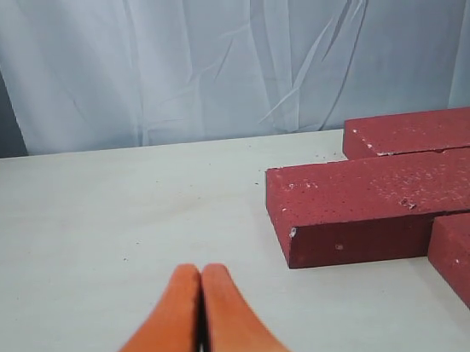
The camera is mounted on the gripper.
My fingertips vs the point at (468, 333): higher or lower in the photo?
higher

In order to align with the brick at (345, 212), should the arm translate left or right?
right

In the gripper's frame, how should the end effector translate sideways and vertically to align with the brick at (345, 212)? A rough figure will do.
right 5 inches, down 4 inches

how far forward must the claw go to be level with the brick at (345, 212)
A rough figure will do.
10 inches

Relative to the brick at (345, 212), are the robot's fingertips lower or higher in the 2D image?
lower

